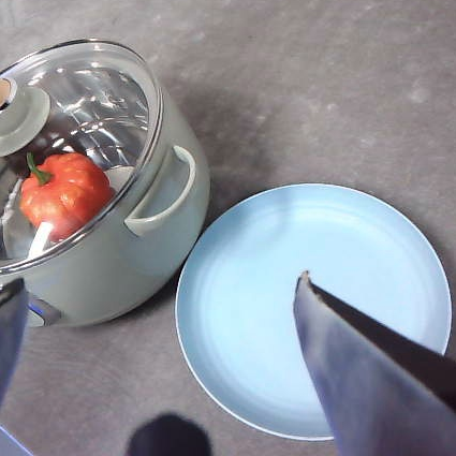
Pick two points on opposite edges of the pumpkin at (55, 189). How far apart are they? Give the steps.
Real size ≈ 7.4 cm
Endpoints: (28, 217), (88, 157)
Apparent size = sqrt((88 - 28)^2 + (217 - 157)^2) = 85 px
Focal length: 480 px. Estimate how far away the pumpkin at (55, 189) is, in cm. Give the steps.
Depth = focal length * real size / apparent size = 480 * 7.4 / 85 = 41.8 cm
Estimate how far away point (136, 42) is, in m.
0.66
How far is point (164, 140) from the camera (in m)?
0.37
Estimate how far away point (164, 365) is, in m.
0.41
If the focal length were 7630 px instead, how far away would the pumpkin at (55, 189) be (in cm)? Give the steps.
Depth = focal length * real size / apparent size = 7630 * 7.4 / 85 = 664.3 cm
